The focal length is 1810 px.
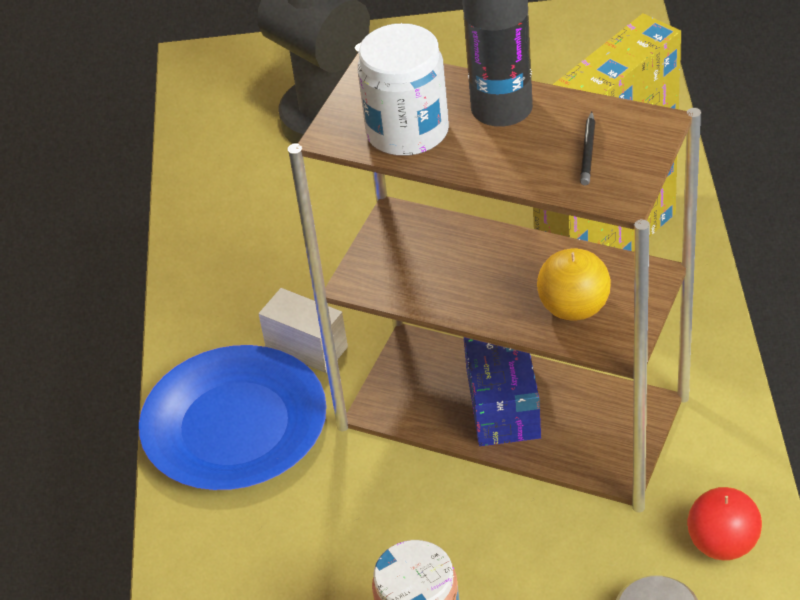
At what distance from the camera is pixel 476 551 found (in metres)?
1.895

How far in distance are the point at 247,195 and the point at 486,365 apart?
492 millimetres

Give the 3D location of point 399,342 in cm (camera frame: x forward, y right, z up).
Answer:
(209.9, -0.1, -4.9)

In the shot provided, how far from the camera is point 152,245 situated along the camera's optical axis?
2262 millimetres

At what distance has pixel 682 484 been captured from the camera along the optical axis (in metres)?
1.932

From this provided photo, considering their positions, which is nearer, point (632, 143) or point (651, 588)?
point (632, 143)

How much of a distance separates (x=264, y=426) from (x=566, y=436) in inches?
13.36

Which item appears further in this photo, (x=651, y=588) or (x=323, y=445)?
(x=323, y=445)

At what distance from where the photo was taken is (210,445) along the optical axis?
202.2 cm

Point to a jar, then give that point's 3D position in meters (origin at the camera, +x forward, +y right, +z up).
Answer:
(402, 89), at (1.645, 0.002, 0.192)

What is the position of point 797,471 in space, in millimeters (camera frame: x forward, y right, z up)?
(2793, 614, -265)

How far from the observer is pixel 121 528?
2.832 meters

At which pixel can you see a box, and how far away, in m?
(502, 393), 1.939 m

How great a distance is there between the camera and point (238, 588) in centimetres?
188.9

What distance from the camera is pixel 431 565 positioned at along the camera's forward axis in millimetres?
1734

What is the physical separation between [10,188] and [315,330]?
152.6 cm

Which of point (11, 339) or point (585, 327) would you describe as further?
point (11, 339)

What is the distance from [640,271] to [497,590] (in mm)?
404

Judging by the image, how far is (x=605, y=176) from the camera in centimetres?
166.5
